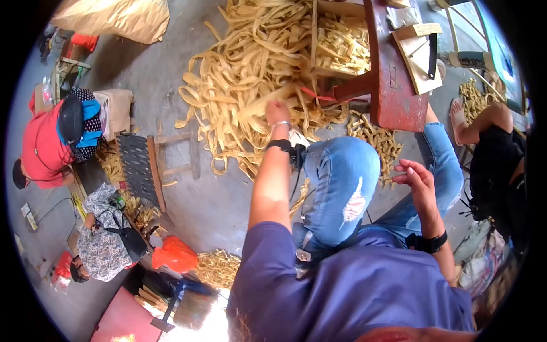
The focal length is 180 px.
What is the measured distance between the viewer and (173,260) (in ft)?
3.488

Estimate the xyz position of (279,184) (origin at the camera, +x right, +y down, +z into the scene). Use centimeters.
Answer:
(1.8, 3.5, 36.2)

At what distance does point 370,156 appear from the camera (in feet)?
0.822

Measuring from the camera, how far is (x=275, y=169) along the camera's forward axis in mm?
371

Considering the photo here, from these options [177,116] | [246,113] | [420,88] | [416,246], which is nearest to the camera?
[420,88]

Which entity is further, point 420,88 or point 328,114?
point 328,114

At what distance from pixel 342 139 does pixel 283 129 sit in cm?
19.4

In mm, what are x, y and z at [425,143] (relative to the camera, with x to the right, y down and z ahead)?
(475, -76, 380)

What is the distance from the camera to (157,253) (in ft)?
3.430

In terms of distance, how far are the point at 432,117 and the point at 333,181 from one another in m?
0.531

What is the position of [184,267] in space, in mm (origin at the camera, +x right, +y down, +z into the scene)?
(-680, 784, 1091)

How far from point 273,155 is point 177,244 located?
1.263 metres

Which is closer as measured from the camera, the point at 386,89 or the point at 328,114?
the point at 386,89

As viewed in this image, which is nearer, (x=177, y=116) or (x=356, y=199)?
(x=356, y=199)

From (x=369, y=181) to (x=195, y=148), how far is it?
2.533 feet

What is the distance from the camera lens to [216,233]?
3.576 ft

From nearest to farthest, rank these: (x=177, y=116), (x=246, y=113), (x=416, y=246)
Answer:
(x=416, y=246) < (x=246, y=113) < (x=177, y=116)

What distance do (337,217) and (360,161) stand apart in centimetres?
11.5

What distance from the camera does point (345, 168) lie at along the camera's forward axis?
0.845 feet

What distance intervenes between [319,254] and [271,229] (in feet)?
0.533

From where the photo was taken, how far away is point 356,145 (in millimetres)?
261

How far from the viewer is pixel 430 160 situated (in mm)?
352

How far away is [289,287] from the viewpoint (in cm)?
16.5
